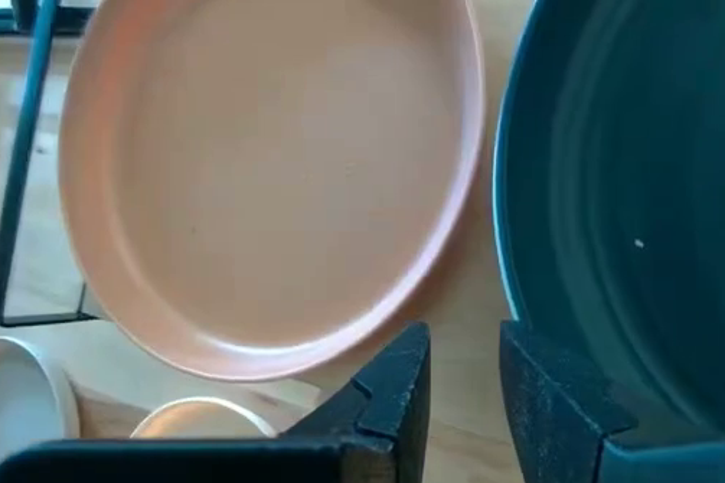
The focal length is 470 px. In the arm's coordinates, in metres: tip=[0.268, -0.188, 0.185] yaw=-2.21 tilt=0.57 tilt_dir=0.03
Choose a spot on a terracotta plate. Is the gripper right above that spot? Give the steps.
Terracotta plate: pixel (273, 121)
Where the gripper would land: (519, 326)
Gap right in the image ≈ -0.101 m
Gap up in the image ≈ 0.082 m
Image right, in the arm's axes = (cos(yaw), sin(yaw)) = (cos(-2.21), sin(-2.21)) = (-0.597, -0.803)
Image up, in the arm's axes = (-sin(yaw), cos(yaw)) = (0.803, -0.597)
Move = gap right × image right + gap up × image up = -0.101 × (-0.597, -0.803) + 0.082 × (0.803, -0.597) = (0.126, 0.032) m
Target = tip + move = (0.268, -0.188) + (0.126, 0.032) = (0.394, -0.156) m
Distance to move = √(0.126² + 0.032²) = 0.130 m
Lined up (within 0.02 m)? 0.130 ≥ 0.02, so no
